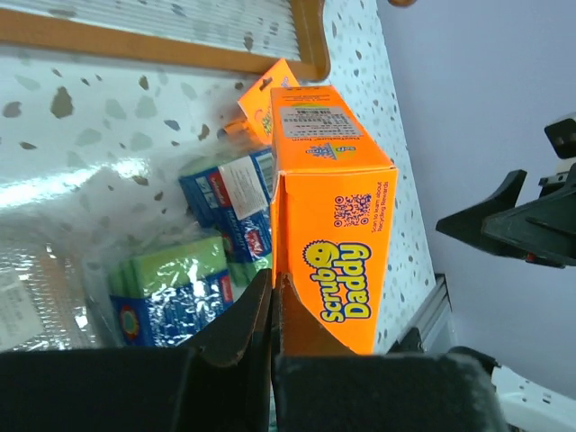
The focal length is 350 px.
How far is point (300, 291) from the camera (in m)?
0.150
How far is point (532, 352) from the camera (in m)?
0.747
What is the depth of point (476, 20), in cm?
62.5
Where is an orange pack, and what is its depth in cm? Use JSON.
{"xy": [333, 204], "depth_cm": 12.9}
